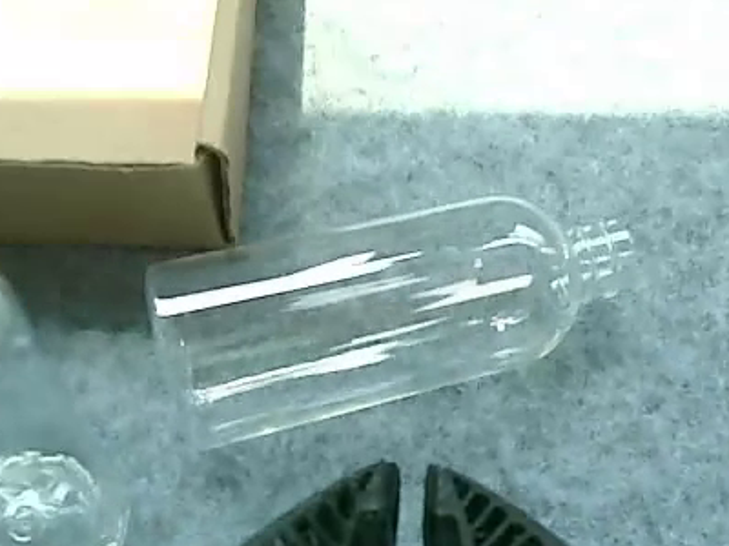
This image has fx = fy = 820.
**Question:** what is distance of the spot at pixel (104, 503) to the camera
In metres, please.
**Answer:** around 0.191 metres

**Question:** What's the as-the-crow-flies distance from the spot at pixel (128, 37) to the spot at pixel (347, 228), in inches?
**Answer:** around 3.4 inches

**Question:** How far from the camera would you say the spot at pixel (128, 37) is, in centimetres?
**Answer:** around 25.0 centimetres

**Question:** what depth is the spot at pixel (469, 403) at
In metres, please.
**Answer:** around 0.203 metres

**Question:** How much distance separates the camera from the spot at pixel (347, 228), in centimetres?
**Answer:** around 22.5 centimetres

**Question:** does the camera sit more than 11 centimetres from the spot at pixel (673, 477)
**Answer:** yes

